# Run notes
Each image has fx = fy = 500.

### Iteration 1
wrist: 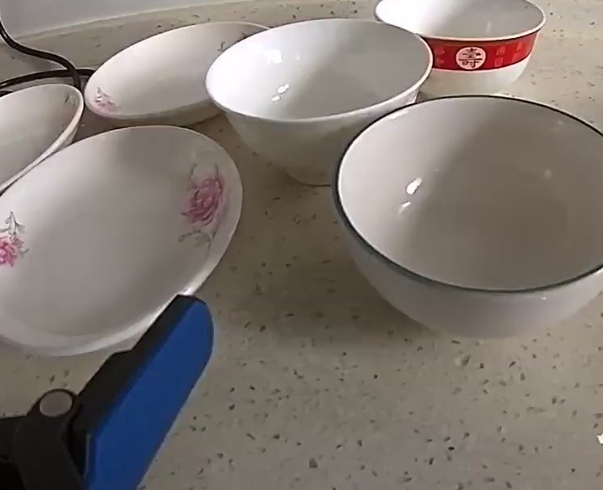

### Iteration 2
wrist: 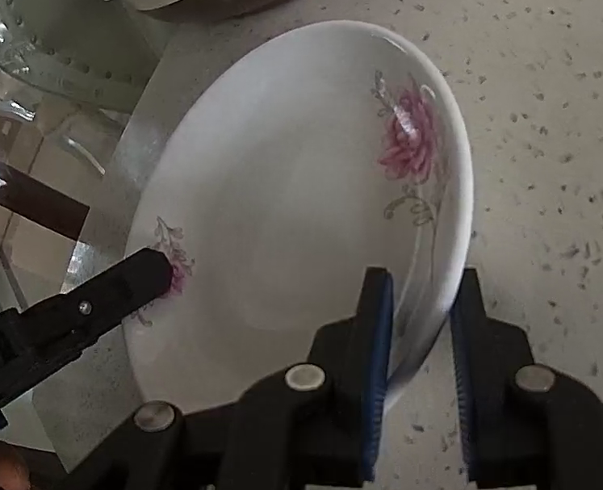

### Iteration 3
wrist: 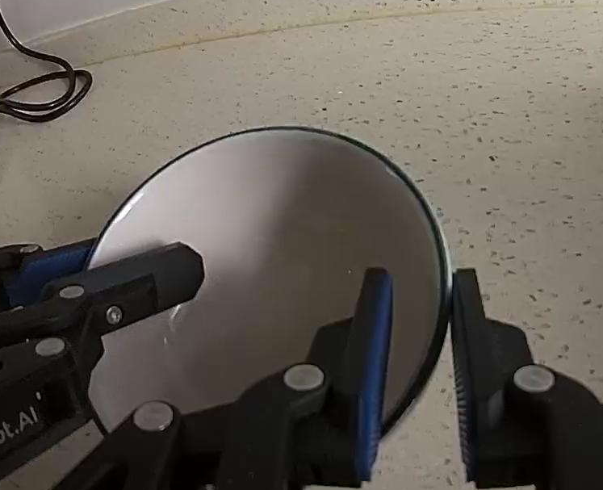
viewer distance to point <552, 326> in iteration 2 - 0.110 m
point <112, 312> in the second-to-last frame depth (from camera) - 0.165 m
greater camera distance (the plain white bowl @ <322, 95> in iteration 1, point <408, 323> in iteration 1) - the plain white bowl @ <322, 95> in iteration 1
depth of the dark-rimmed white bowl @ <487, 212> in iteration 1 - 0.188 m
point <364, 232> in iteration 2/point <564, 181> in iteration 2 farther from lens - point <364, 232> in iteration 2
